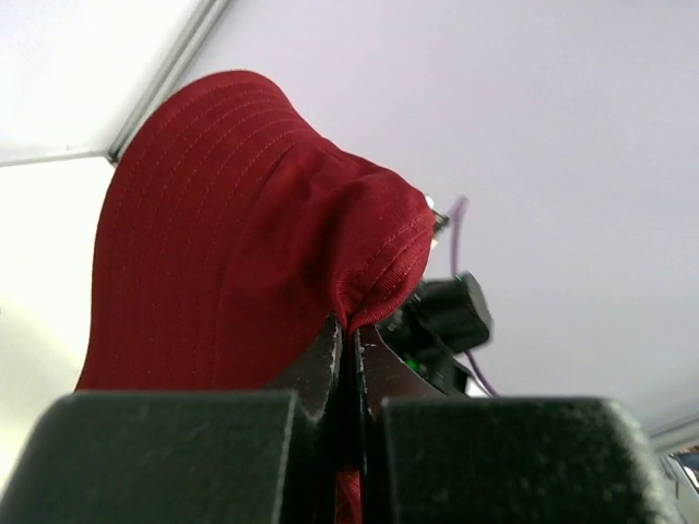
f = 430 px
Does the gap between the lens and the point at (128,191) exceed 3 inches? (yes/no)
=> Yes
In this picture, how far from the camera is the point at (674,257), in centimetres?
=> Roughly 67.0 centimetres from the viewpoint.
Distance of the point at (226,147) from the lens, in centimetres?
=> Around 17.1 centimetres.
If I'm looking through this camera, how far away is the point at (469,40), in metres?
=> Around 0.632 metres.
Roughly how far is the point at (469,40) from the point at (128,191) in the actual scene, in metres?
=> Best guess: 0.616 metres.
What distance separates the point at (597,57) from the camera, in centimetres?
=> The camera is 59.7 centimetres from the point at (597,57).
